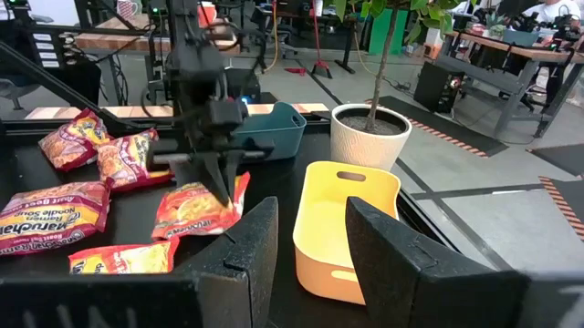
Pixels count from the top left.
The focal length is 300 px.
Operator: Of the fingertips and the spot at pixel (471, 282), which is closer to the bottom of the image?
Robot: the spot at pixel (471, 282)
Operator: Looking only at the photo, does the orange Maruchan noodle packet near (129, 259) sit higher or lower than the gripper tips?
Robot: lower
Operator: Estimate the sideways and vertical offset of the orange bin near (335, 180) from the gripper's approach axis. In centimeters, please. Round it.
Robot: right: 6; down: 14
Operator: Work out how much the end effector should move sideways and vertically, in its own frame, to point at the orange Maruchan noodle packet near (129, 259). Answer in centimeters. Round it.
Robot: left: 19; down: 16
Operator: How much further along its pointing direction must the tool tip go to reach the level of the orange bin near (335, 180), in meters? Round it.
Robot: 0.35
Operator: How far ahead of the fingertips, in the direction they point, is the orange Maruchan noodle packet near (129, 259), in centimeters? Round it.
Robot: 18
